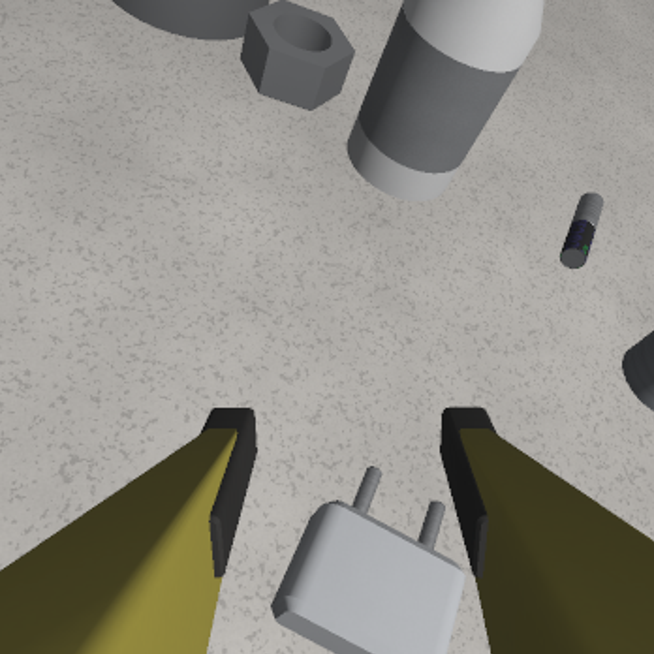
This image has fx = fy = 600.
The lateral correction needed for the battery is to the right.
Measured from the camera, the nut is 0.233 m away.
Measured at the fingertips, my distance to the charger is 0.046 m.
The sideways and vertical offset from the gripper's axis to the bottle is 0.030 m right and 0.060 m up.
The along-axis distance from the fingertips to the battery works out to 0.152 m.
My fingers reach the spot at (450, 247) once I move 0.039 m right, 0.005 m up and 0.134 m forward.
For the TCP to aim directly at the nut, the required in-plane correction is 0.022 m left and 0.071 m up.
Using the gripper's own axes, the move from the fingertips to the spot at (12, 218) is 0.098 m left, 0.024 m up and 0.082 m forward.
